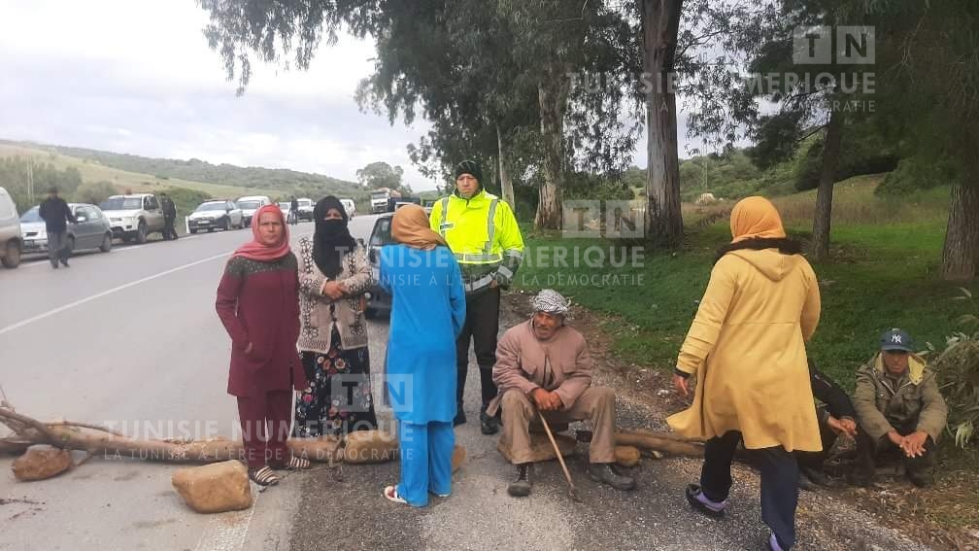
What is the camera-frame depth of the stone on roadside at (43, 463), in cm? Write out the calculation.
Edges: (11, 468), (72, 456)
Physical size across the view ≈ 39.4 cm
Apparent size = √((72 - 11)² + (468 - 456)²) = 62 px
Focal length ≈ 660 px
Depth = focal length · physical size / apparent size = 660 · 39.4 / 62 = 419.4 cm
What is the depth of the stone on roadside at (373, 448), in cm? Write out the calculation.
Edges: (343, 447), (398, 445)
Physical size across the view ≈ 36.4 cm
Apparent size = √((398 - 343)² + (447 - 445)²) = 55 px
Depth = focal length · physical size / apparent size = 660 · 36.4 / 55 = 436.8 cm
